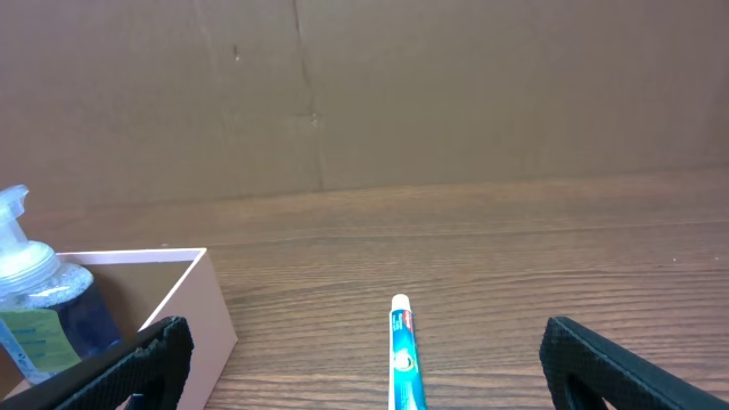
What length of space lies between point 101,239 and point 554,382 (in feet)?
2.13

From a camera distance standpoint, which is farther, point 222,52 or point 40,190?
point 40,190

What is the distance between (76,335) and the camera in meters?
0.29

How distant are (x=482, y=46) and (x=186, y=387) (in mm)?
540

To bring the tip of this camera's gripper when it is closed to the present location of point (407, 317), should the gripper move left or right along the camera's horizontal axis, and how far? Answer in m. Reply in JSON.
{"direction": "right", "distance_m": 0.041}

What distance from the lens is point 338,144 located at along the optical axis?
0.61 metres

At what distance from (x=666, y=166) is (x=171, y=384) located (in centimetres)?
75.4

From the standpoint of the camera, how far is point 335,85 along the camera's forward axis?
1.856 ft

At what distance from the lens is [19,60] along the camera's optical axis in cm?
56.5

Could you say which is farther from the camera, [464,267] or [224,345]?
[464,267]

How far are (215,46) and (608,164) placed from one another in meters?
0.65

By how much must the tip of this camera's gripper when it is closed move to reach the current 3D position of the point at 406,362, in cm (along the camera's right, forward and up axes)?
(3.5, 19.4, -9.0)

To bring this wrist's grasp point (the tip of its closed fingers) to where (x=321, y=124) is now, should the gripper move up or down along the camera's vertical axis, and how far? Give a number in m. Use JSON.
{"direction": "up", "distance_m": 0.161}

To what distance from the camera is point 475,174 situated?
0.62m

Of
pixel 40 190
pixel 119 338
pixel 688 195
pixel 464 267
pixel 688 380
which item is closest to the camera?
pixel 688 380

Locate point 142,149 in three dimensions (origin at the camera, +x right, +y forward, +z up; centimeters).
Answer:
(-37.0, 62.2, 9.1)

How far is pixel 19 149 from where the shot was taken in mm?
629

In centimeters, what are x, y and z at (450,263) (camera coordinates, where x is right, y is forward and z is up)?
(10.3, 42.7, -6.9)

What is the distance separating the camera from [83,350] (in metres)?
0.29

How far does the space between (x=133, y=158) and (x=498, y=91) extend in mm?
609

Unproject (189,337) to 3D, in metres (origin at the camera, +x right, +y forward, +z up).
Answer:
(-0.046, 0.099, -0.036)

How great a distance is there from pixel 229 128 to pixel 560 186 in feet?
1.77

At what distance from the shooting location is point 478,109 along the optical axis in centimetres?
57.2

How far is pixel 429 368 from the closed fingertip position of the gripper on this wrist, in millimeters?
237

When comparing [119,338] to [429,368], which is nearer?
[429,368]

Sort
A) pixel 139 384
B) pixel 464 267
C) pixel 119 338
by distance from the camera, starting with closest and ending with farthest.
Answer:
pixel 139 384 → pixel 119 338 → pixel 464 267

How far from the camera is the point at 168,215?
2.026ft
